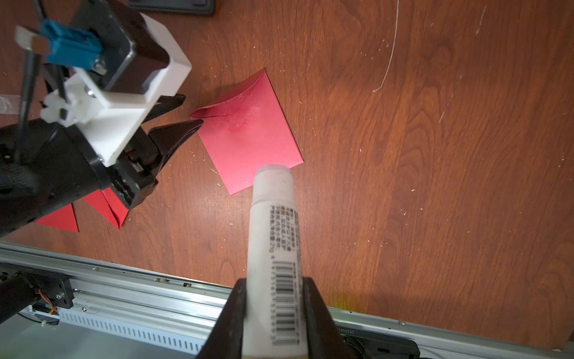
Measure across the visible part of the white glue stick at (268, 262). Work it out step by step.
True size ≈ 2.1 cm
Edges: (247, 262), (300, 262)
Size in the image = 300 - 247 = 53 px
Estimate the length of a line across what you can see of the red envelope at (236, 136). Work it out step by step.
True size ≈ 10.5 cm
Edges: (207, 150), (283, 115)
Size in the image = √((283 - 207)² + (150 - 115)²) = 84 px
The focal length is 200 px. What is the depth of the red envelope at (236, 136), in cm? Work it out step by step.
Depth = focal length · true size / size in the image = 200 · 10.5 / 84 = 25.0 cm
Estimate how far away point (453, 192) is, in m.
0.21
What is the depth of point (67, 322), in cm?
41.8
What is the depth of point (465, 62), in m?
0.18
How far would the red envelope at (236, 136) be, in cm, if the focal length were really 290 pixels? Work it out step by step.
Depth = focal length · true size / size in the image = 290 · 10.5 / 84 = 36.2 cm
